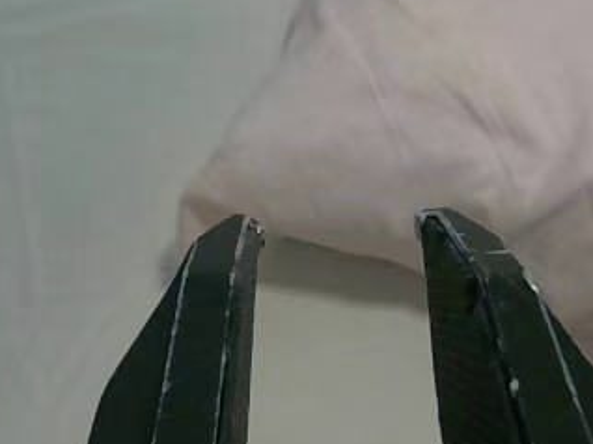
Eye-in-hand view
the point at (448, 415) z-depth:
3.8 in
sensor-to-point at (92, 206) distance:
23.0 in
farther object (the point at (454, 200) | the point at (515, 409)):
The point at (454, 200)
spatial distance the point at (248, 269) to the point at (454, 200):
11.5 in
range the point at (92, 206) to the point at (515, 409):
21.2 in
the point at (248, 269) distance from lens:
3.8 in
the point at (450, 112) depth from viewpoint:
14.8 in
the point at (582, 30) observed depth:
14.7 in
